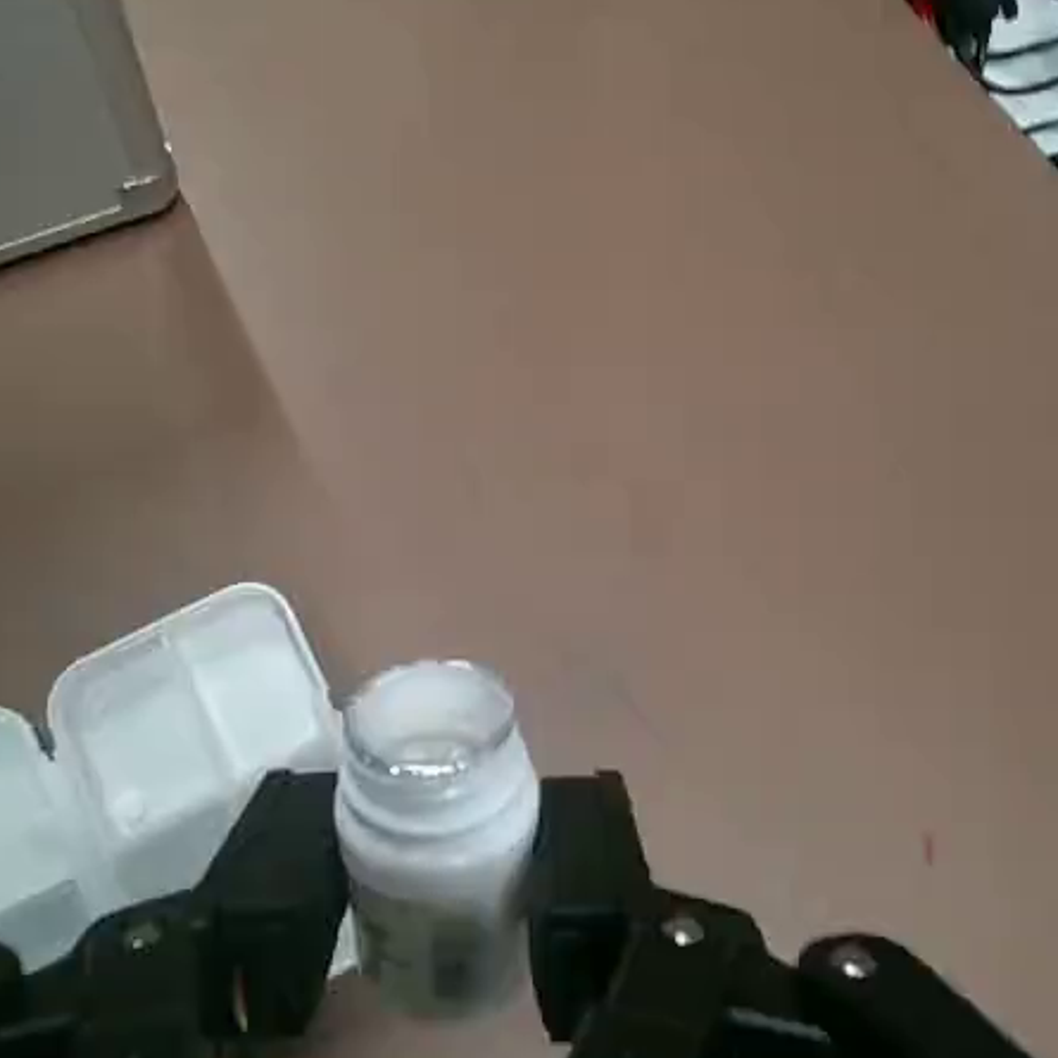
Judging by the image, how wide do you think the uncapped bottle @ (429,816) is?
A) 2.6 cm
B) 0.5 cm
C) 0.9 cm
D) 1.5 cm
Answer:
A
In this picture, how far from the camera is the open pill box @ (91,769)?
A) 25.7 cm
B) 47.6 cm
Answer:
A
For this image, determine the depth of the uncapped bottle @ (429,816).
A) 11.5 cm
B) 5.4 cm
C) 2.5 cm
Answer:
A
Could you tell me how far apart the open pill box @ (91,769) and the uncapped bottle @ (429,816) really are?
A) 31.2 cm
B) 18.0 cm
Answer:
B
